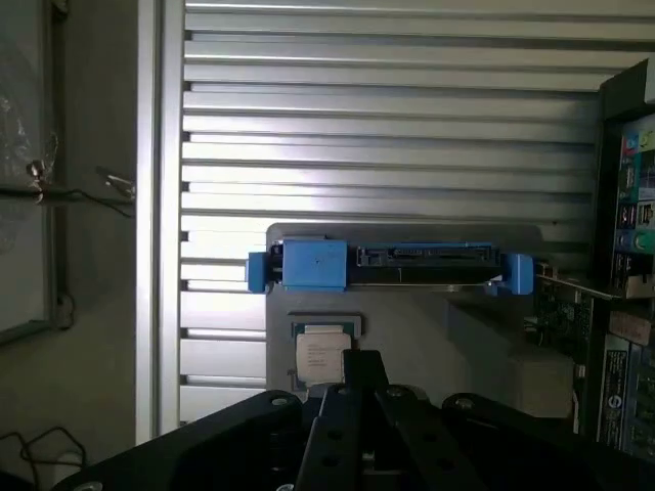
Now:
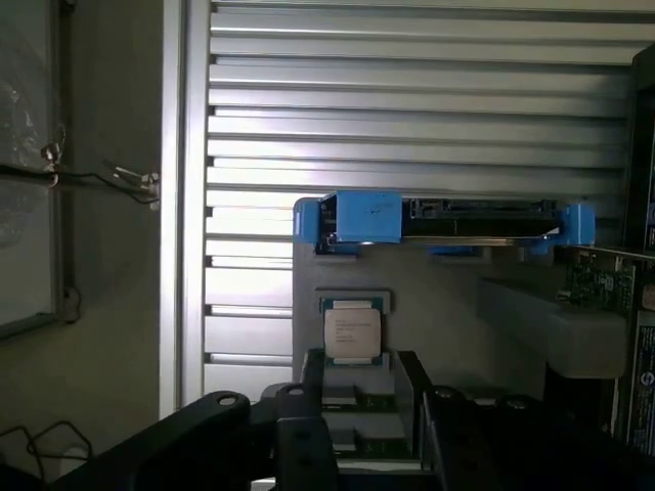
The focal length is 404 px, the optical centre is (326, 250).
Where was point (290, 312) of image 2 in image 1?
[264, 335]
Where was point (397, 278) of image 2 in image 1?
[369, 302]
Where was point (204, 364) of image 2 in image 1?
[180, 386]
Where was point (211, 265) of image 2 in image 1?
[187, 289]
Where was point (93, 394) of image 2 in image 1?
[87, 400]
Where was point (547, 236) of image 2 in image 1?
[491, 283]
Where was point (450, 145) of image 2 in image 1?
[422, 171]
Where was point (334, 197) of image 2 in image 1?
[281, 246]
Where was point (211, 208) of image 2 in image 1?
[186, 232]
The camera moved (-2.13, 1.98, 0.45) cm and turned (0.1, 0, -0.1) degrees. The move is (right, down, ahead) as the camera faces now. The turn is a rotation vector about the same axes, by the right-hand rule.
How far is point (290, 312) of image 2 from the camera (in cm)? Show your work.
In image 1: (264, 335)
Lens distortion: small
Corrected for the turn = (264, 335) rotated by (-0.1, 0, 0.1) degrees = (264, 336)
Parallax in x = 264 - 290 = -26 px
Pixels from centre = 264 - 326 = -62 px
Depth = (focal length * move right - pixels from centre * move ahead) / parallax = (404 * (-2.13) - (-62) * 0.45) / (-26) = (-860.52 - (-27.9)) / (-26) = -832.62 / (-26) = 32.0 cm
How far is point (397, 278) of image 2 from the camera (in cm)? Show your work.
In image 1: (369, 302)
Lens distortion: small
Corrected for the turn = (369, 302) rotated by (-0.1, 0, 0.1) degrees = (369, 303)
Parallax in x = 369 - 397 = -28 px
Pixels from centre = 369 - 326 = 43 px
Depth = (focal length * move right - pixels from centre * move ahead) / parallax = (404 * (-2.13) - 43 * 0.45) / (-28) = (-860.52 - 19.35) / (-28) = -879.87 / (-28) = 31.4 cm
